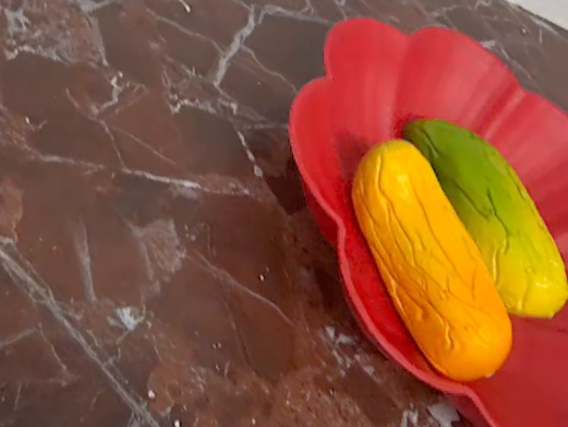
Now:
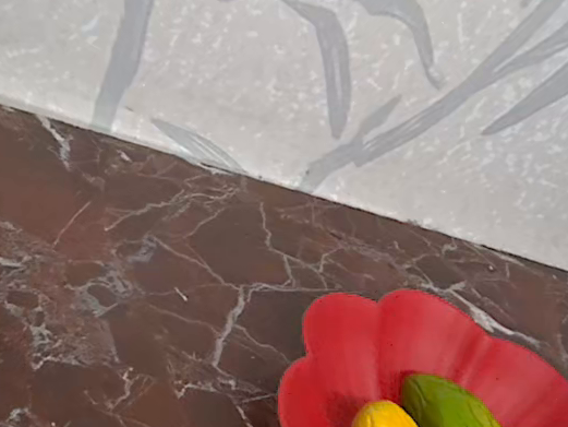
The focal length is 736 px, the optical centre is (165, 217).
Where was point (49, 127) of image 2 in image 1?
out of view
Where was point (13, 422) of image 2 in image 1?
out of view
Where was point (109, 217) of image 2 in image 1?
out of view
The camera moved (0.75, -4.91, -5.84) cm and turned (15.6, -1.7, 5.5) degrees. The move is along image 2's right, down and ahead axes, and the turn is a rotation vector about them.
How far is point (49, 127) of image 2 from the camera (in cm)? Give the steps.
In image 1: out of view, so can't triangulate
Estimated depth ≈ 59.9 cm
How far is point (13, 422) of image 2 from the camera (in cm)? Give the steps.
In image 1: out of view, so can't triangulate
Estimated depth ≈ 40.0 cm
